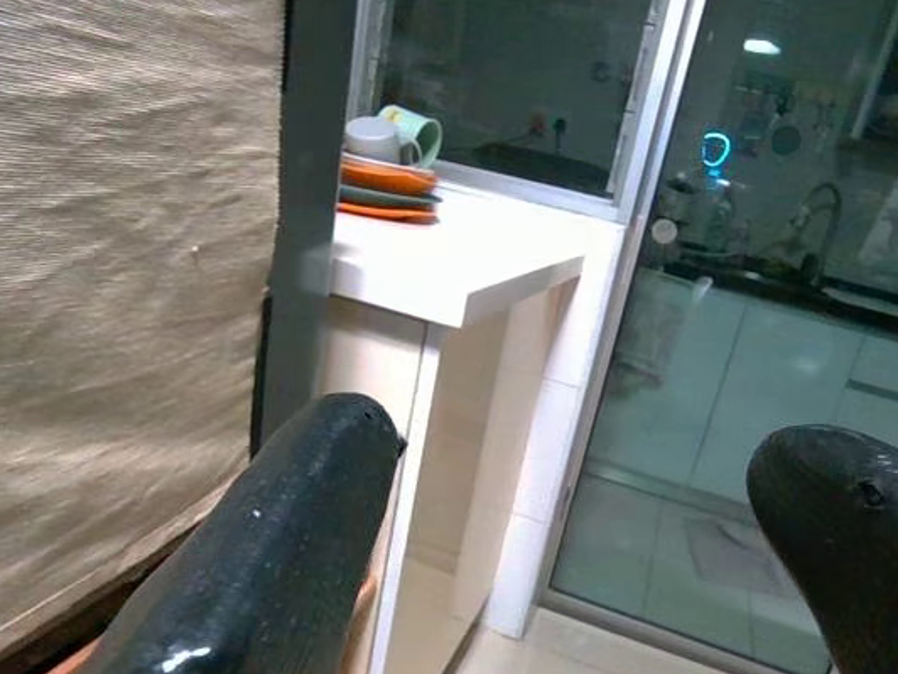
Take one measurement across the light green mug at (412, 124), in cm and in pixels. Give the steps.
Physical size ≈ 8.4 cm
Edge pixels: (399, 106), (436, 156)
Apparent size = √((436 − 399)² + (156 − 106)²) = 62 px
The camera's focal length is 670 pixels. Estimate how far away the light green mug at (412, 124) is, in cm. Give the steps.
Depth = focal length × physical size / apparent size = 670 × 8.4 / 62 = 90.8 cm
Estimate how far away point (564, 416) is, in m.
1.08
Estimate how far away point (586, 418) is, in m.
1.12
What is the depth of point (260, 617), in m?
0.06
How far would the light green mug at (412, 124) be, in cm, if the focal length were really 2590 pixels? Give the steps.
Depth = focal length × physical size / apparent size = 2590 × 8.4 / 62 = 350.9 cm
